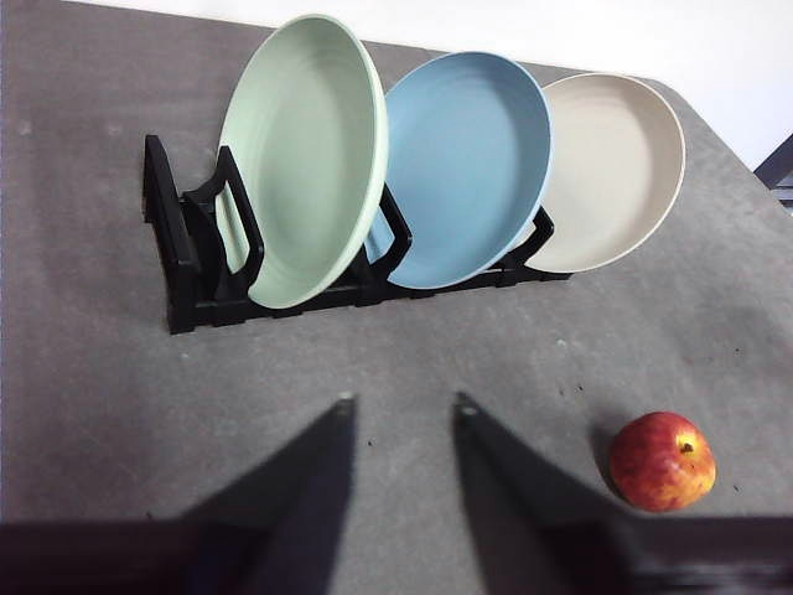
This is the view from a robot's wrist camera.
### Which way is the light blue plate at (465, 167) from the fingertips, left or right, and how far? In centimeters, please. Return JSON. Positive means left.
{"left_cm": -5.0}

### Along the approach vector, what's the offset from the TCP to the light blue plate at (465, 167)? In centimeters, please. Return JSON.
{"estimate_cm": 36.4}

